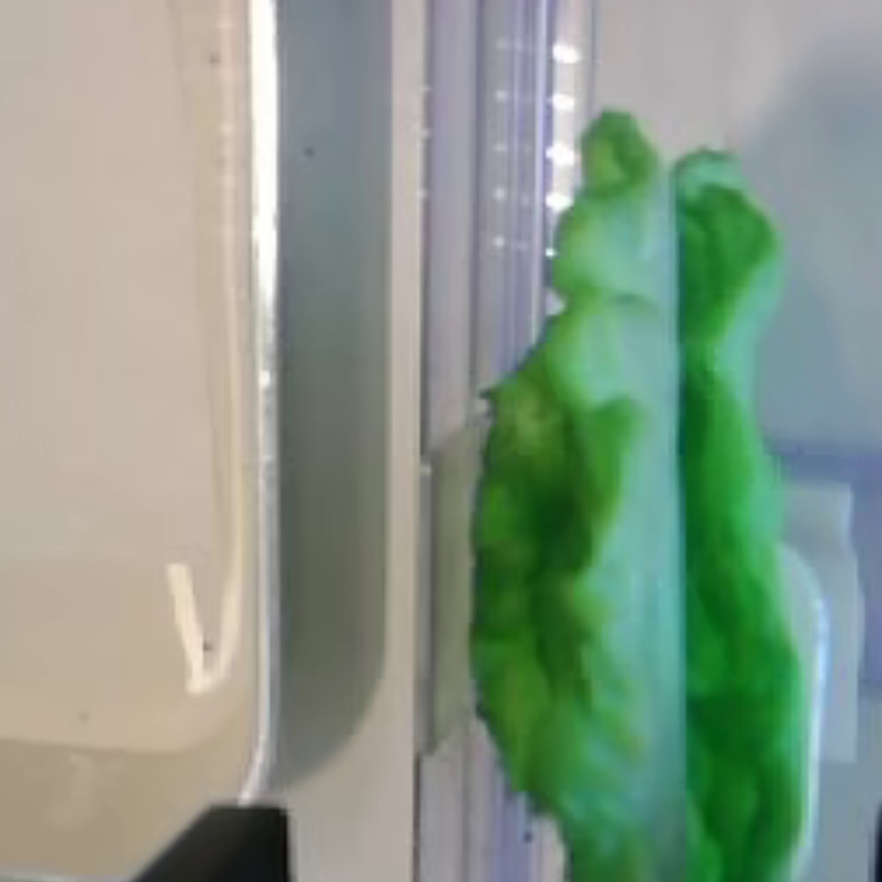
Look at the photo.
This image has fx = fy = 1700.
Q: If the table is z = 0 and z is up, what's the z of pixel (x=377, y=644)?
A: around 0mm
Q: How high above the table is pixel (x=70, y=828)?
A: around 18mm
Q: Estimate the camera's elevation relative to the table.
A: around 223mm
